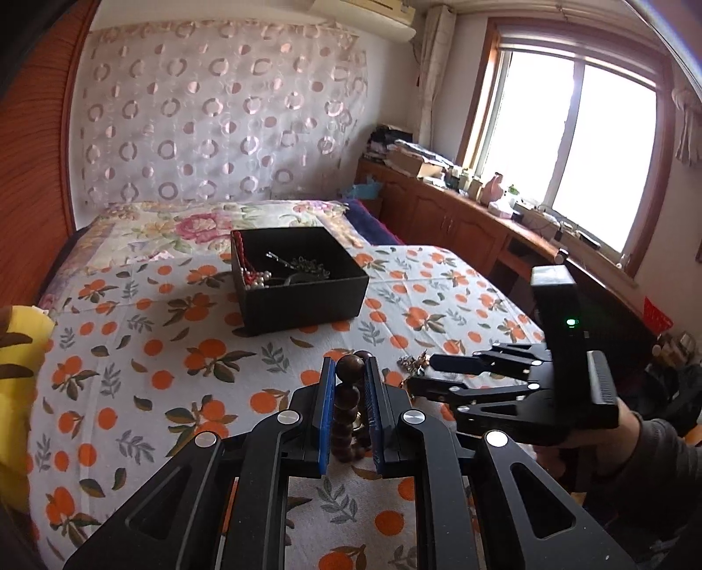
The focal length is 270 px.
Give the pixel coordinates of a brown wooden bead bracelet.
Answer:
(350, 371)

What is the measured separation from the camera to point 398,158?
5.931 feet

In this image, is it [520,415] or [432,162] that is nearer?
[520,415]

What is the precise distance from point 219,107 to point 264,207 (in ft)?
3.382

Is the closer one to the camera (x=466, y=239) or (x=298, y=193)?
(x=466, y=239)

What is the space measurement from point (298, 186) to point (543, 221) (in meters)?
1.838

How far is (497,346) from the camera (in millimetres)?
234

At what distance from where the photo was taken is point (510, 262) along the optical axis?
121.1 cm

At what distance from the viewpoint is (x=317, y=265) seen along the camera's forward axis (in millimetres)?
362

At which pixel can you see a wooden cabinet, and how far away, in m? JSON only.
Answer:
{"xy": [461, 219], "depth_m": 1.441}

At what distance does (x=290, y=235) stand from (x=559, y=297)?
1.005 ft

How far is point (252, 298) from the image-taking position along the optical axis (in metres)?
0.223

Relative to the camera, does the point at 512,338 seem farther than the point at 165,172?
No

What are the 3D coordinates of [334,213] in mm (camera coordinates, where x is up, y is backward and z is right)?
(455, -1394, -82)

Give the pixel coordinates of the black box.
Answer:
(299, 279)

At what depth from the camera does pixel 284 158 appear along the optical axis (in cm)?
187.5

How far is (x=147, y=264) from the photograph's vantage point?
0.968 ft

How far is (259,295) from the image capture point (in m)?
0.225

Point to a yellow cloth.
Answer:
(18,395)

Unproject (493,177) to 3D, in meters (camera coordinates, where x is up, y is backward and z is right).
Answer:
(0.760, -1.400, 0.900)

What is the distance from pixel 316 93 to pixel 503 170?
4.990 feet
